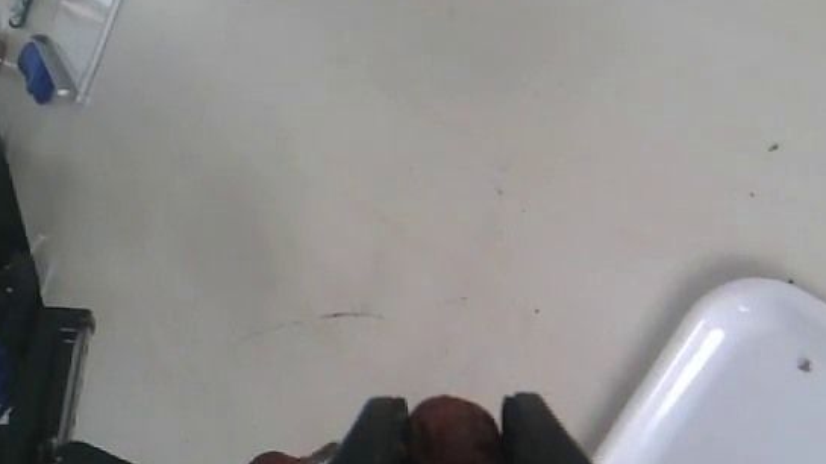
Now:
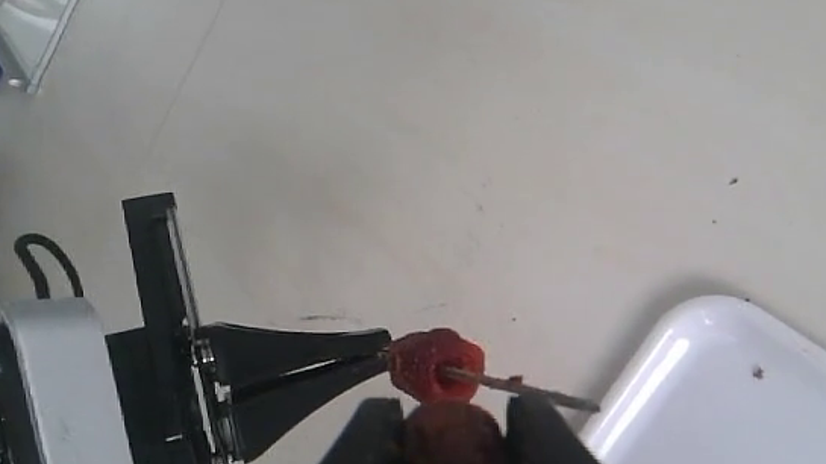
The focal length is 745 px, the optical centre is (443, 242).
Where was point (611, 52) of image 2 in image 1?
[634, 13]
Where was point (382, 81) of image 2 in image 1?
[400, 64]
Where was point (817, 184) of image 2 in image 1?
out of view
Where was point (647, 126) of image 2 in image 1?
[675, 92]
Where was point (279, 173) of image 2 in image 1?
[303, 167]
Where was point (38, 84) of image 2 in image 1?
[86, 92]
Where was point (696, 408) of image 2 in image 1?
[735, 406]
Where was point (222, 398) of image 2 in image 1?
moved
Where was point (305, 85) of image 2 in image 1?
[326, 74]
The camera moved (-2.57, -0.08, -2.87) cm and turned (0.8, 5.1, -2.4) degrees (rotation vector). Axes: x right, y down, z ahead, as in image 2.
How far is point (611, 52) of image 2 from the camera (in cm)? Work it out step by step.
In image 1: (634, 13)
Lens distortion: small
Without the rotation = (634, 13) rotated by (-0.8, -5.1, 2.4) degrees = (573, 35)
Parallax in x = 573 − 611 = -38 px
Pixels from centre = 573 − 443 = 130 px
Depth = (focal length × move right − pixels from centre × move ahead) ÷ parallax = (745 × (-2.57) − 130 × (-2.87)) ÷ (-38) = (-1914.65 − (-373.1)) ÷ (-38) = -1541.55 ÷ (-38) = 40.6 cm
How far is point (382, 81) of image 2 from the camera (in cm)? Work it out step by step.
In image 1: (400, 64)
Lens distortion: small
Without the rotation = (400, 64) rotated by (-0.8, -5.1, 2.4) degrees = (341, 70)
Parallax in x = 341 − 382 = -41 px
Pixels from centre = 341 − 443 = -102 px
Depth = (focal length × move right − pixels from centre × move ahead) ÷ parallax = (745 × (-2.57) − (-102) × (-2.87)) ÷ (-41) = (-1914.65 − 292.74) ÷ (-41) = -2207.39 ÷ (-41) = 53.8 cm
